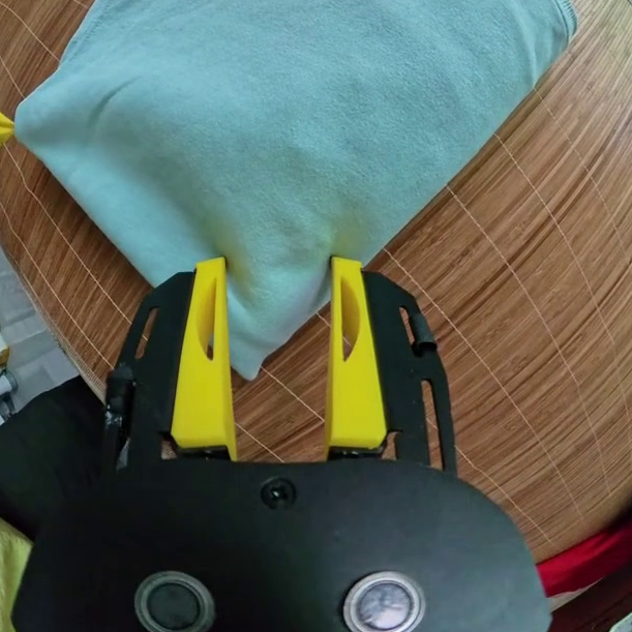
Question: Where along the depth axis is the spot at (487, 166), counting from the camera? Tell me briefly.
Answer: Around 6.4 inches.

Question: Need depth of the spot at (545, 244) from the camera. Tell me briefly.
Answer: I'd say 7.0 inches.

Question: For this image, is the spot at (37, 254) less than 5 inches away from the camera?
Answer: no

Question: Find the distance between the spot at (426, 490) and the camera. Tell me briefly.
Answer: 2.1 inches from the camera.

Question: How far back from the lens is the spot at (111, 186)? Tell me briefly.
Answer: Its depth is about 5.7 inches.

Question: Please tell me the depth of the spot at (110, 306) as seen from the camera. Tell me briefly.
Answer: It's 9.1 inches away.

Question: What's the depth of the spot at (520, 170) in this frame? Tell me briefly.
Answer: Close to 6.4 inches.

